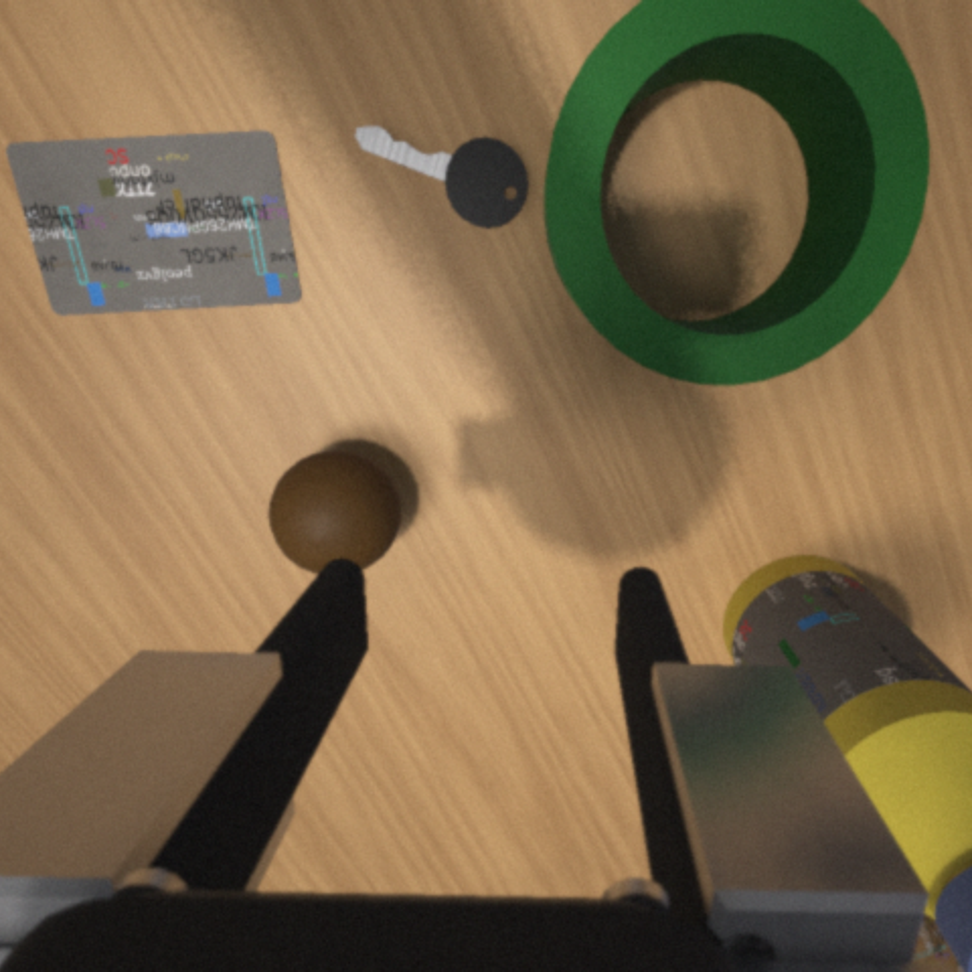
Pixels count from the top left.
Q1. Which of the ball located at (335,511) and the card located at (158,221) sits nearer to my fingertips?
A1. Closest is the ball.

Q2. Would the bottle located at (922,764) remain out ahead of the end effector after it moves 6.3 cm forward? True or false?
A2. false

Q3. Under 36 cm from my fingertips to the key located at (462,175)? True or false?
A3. true

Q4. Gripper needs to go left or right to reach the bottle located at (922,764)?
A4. I'd say right.

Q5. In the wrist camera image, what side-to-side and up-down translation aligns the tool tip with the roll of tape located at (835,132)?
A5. Go 9.5 cm right and 10.3 cm up.

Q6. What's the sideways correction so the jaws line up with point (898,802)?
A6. About 10.0 cm right, I think.

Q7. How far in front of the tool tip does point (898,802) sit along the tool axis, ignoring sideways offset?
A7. 2.4 cm.

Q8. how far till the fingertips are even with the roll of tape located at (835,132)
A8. Close to 10.2 cm.

